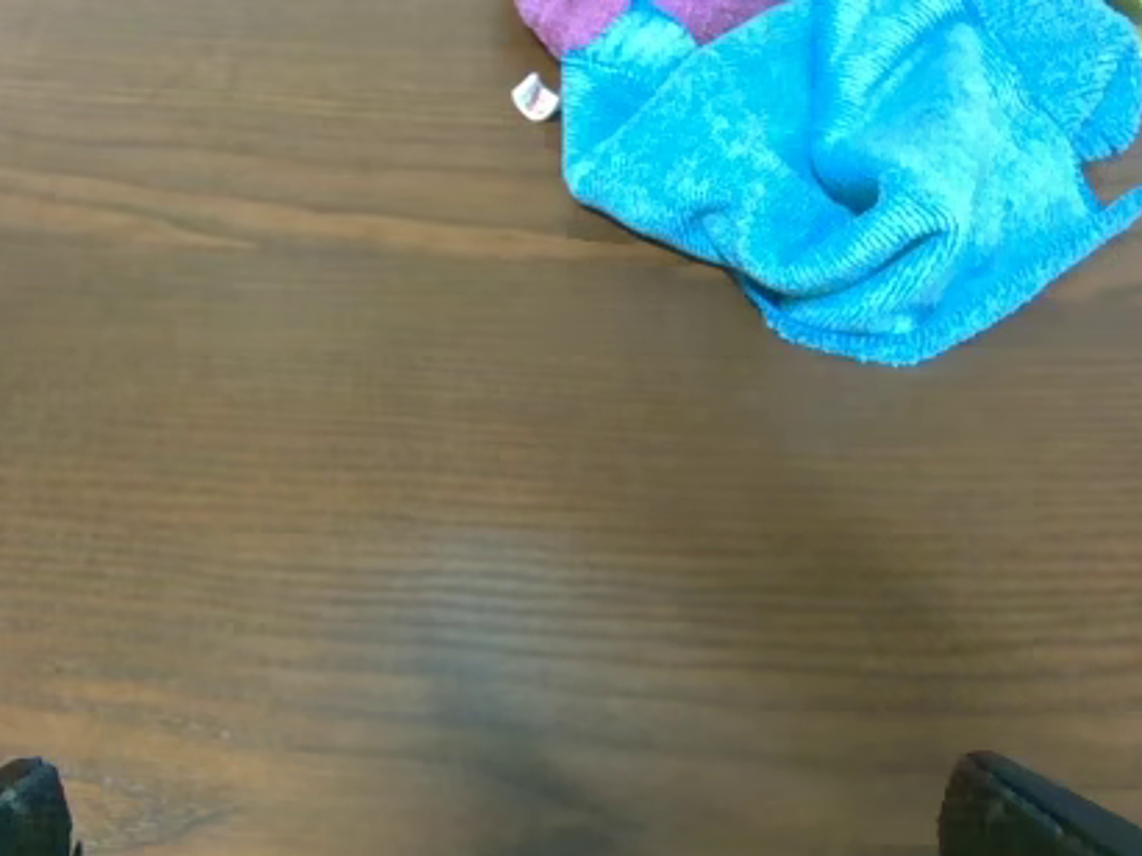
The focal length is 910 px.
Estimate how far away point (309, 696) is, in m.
0.207
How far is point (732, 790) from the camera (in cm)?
20.0
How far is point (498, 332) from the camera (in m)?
0.276
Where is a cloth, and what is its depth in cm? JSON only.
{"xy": [865, 168], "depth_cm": 25.1}
